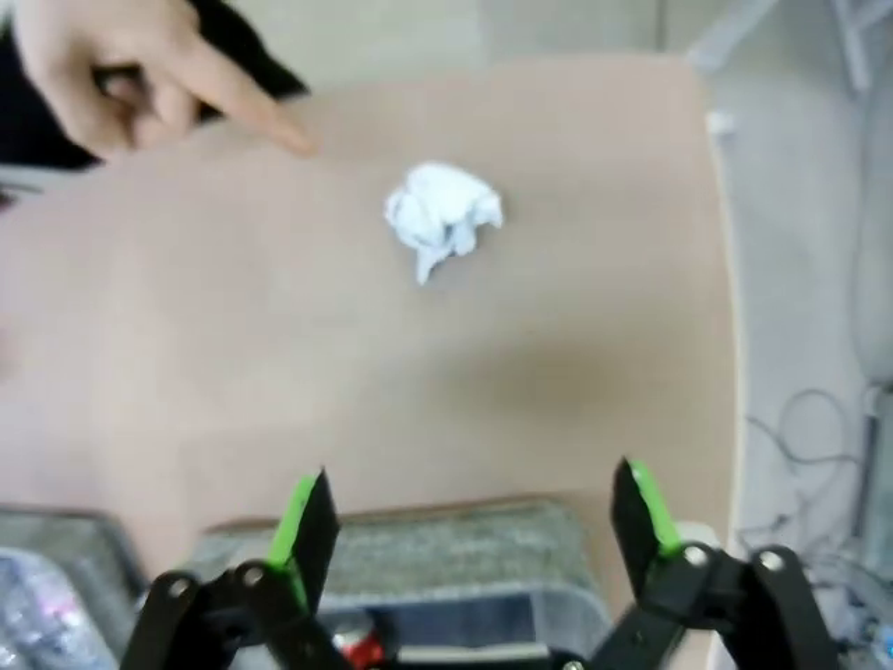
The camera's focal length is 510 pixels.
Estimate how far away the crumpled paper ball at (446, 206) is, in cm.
28.0
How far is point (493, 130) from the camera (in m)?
0.286
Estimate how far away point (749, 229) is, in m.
1.102
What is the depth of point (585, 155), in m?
0.282
